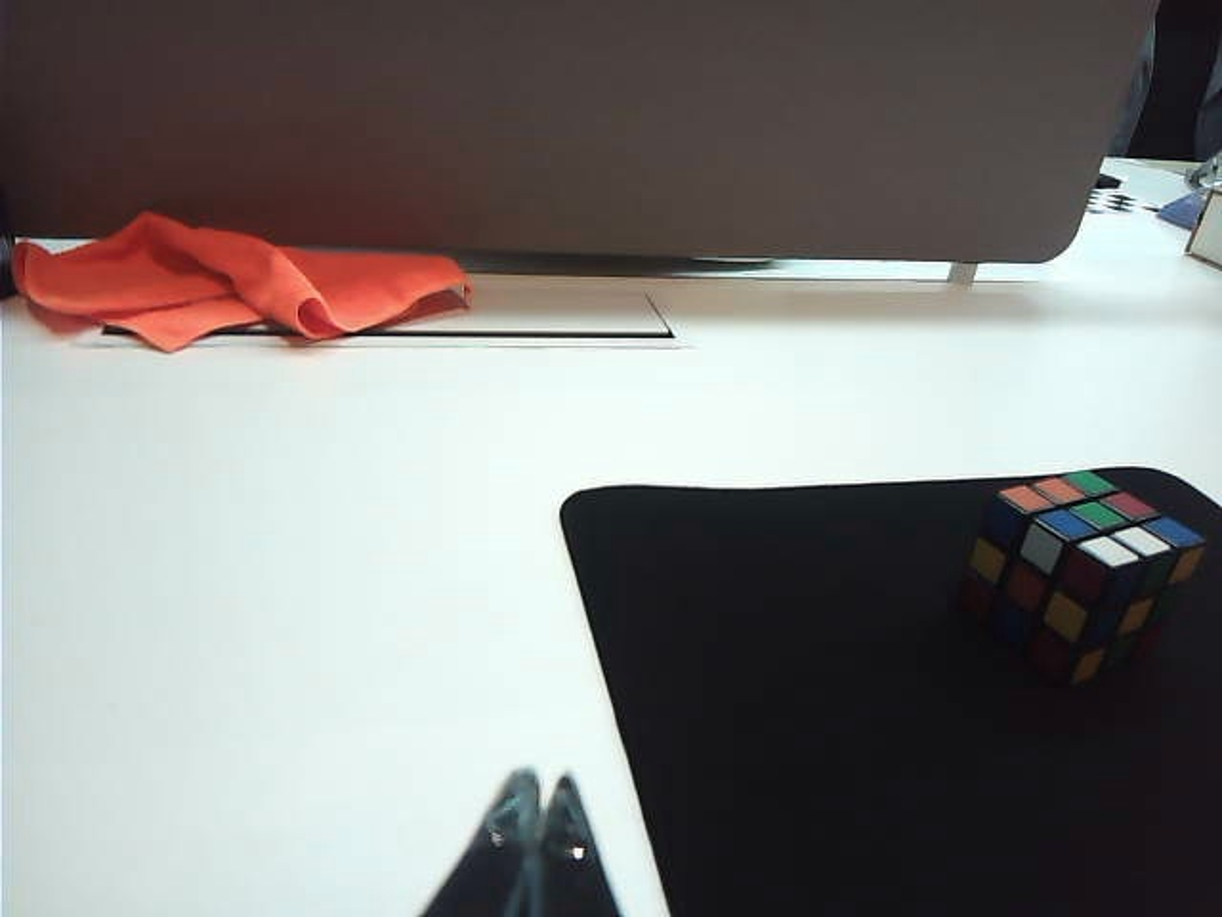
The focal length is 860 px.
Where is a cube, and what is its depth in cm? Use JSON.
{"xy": [1079, 568], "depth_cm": 32.2}
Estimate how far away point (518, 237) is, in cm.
70.0
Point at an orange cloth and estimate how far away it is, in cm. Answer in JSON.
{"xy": [167, 281], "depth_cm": 60.1}
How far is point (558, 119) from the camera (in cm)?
65.6
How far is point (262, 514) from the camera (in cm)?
39.8
